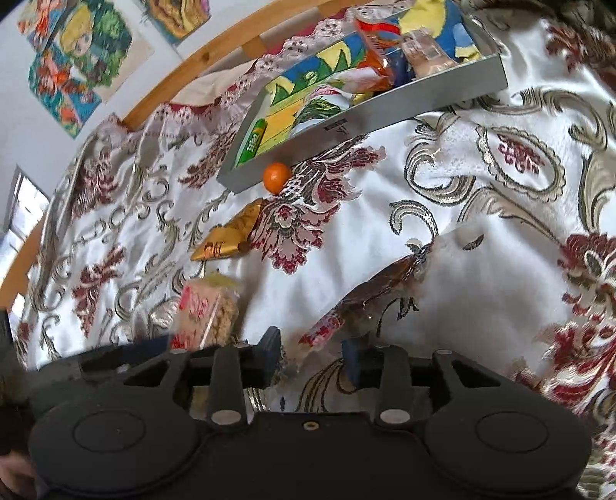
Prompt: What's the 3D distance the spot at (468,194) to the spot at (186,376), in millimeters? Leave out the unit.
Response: 176

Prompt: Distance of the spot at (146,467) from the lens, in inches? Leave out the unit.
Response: 1.4

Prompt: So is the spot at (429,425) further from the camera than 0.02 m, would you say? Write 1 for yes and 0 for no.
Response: 1

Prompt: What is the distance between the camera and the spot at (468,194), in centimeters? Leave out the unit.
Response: 15.7

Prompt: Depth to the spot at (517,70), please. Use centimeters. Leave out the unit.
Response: 17.5

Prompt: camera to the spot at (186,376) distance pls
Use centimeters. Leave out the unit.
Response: 7.8

